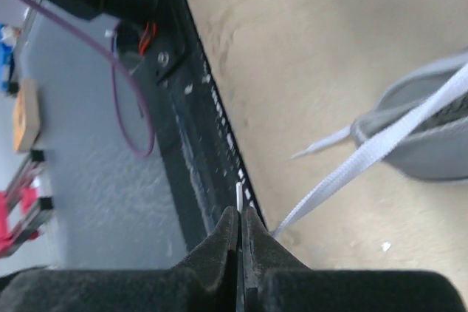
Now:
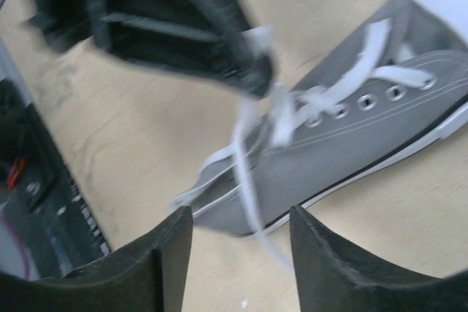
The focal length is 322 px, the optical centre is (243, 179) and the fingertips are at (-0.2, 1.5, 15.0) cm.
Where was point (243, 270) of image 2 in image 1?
[398, 212]
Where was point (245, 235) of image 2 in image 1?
[423, 180]
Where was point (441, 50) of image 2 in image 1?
out of view
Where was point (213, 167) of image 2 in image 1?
[414, 87]
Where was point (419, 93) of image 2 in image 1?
out of view
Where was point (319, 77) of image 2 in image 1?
out of view
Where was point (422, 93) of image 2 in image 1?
out of view
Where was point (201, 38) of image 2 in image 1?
out of view
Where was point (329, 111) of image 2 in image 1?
out of view
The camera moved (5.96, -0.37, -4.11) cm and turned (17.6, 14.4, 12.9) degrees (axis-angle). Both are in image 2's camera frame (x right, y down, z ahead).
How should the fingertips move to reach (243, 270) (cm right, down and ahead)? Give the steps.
Match in image 1: (398, 212)
Lens distortion: small
With the camera's turn undone = (398, 212) rotated by (-17.6, -14.4, -12.9) degrees = (328, 283)
Parallax in x = 328 - 243 = 85 px
Pixels from centre = 328 - 243 = 85 px
Depth = (focal length * move right - pixels from centre * move ahead) / parallax = (322 * 5.96 - 85 * (-4.11)) / 85 = (1919.12 - (-349.35)) / 85 = 2268.47 / 85 = 26.7 cm
Right of the camera = (x - centre x) * depth / focal length = (243 - 243) * 26.7 / 322 = 0.0 cm
Down from the camera = (y - centre y) * depth / focal length = (270 - 179) * 26.7 / 322 = 7.5 cm
From the fingertips = (right, down, depth) - fingertips = (0.0, 7.5, 26.7) - (-0.2, 1.5, 15.0) = (0.2, 6.0, 11.7) cm
Between the fingers? no
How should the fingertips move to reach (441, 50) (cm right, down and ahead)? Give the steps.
Match in image 1: out of view, so can't triangulate
Estimated depth: about 17.9 cm
Right of the camera = (x - centre x) * depth / focal length = (441 - 243) * 17.9 / 322 = 11.0 cm
Down from the camera = (y - centre y) * depth / focal length = (50 - 179) * 17.9 / 322 = -7.2 cm
From the fingertips = (right, down, depth) - fingertips = (11.0, -7.2, 17.9) - (-0.2, 1.5, 15.0) = (11.2, -8.7, 2.9) cm
Between the fingers? no
